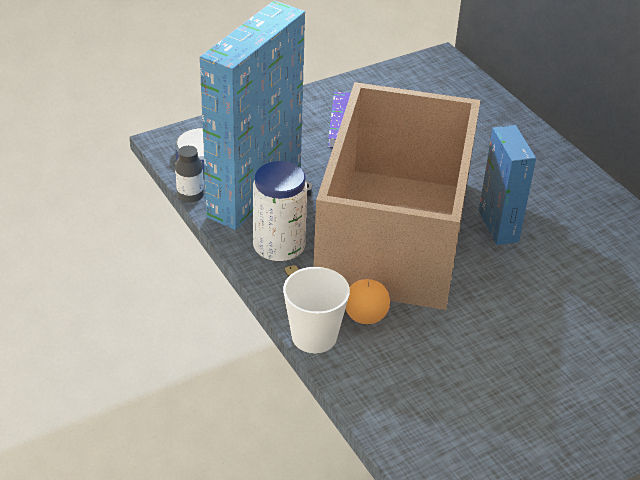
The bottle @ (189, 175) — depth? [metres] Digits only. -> 1.77
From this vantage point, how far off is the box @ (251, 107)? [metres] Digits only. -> 1.65
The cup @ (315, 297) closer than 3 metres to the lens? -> yes
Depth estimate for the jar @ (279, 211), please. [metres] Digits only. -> 1.63
